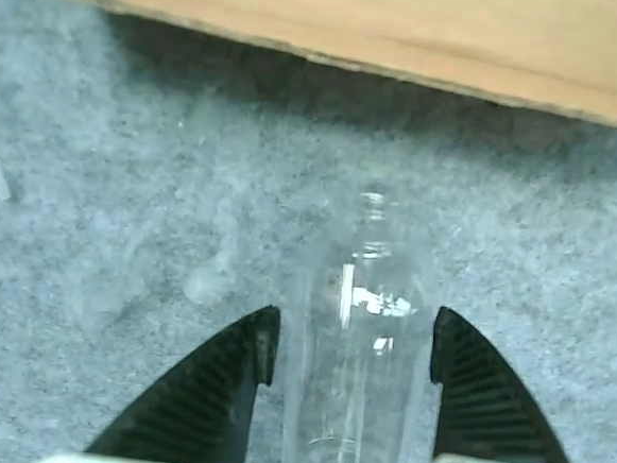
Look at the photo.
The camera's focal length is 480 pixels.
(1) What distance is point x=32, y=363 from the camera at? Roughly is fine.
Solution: about 0.17 m
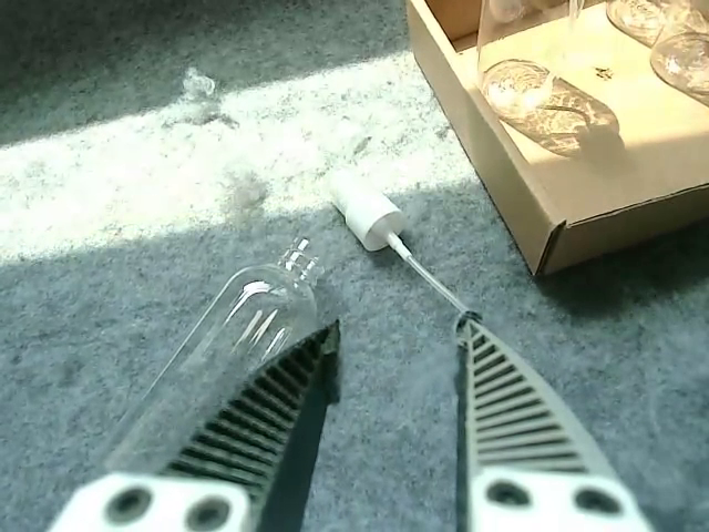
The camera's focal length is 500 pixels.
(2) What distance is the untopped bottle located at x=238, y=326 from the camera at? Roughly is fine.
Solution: about 0.23 m
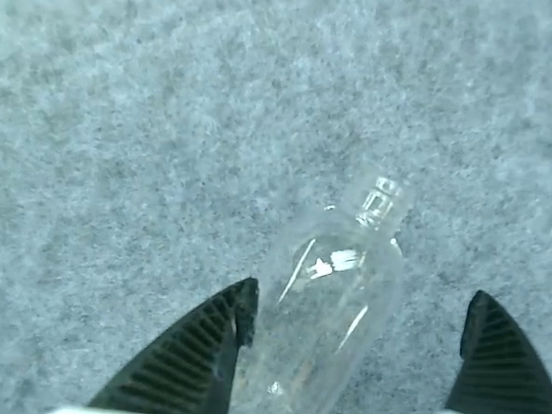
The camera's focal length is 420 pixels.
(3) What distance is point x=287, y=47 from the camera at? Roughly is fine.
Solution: about 0.13 m
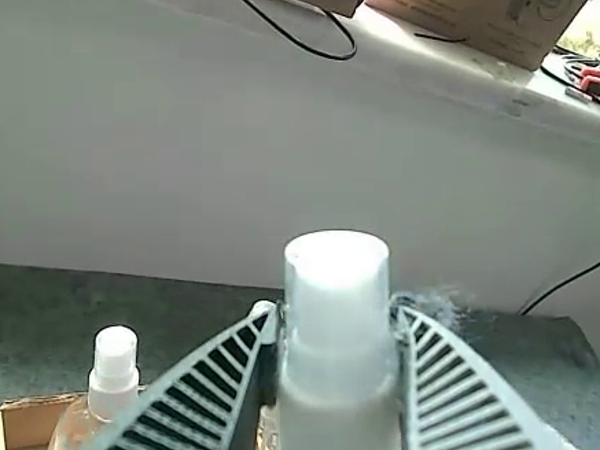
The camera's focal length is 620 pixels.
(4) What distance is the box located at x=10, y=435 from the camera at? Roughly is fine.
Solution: about 0.36 m
